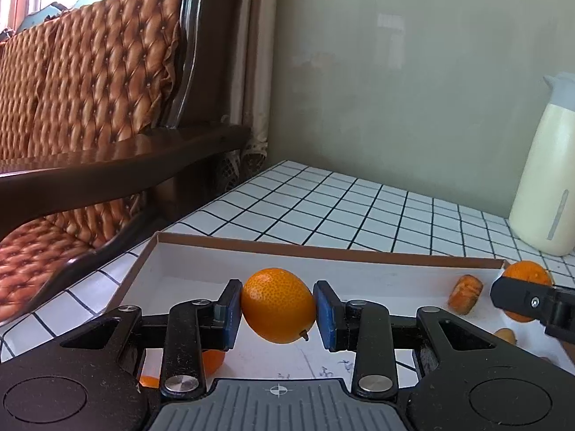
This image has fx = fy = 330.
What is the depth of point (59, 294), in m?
0.234
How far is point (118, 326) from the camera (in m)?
0.080
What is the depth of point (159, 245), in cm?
25.8
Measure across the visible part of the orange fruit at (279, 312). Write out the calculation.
Actual size ≈ 3.3 cm
Edges: (265, 268), (290, 342)
Apparent size = sqrt((290 - 265)^2 + (342 - 268)^2) = 78 px
